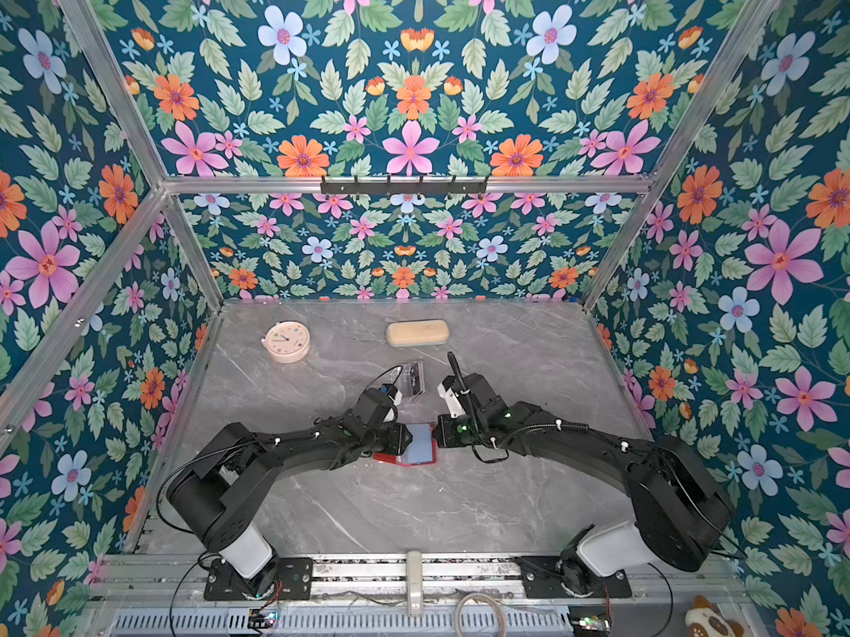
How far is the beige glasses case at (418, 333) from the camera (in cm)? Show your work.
Edge pixels: (386, 333), (450, 333)
Real size ≈ 18.0 cm
Apparent size = 450 − 386 = 64 px
Focal length ≈ 390 px
Distance = focal length × real size / apparent size = 390 × 18.0 / 64 = 109.7 cm
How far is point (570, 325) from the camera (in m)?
1.170
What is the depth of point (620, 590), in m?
0.739
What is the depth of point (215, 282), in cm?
122.1
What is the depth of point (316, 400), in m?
1.018
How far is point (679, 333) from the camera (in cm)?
90.2
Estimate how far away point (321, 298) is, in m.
1.272
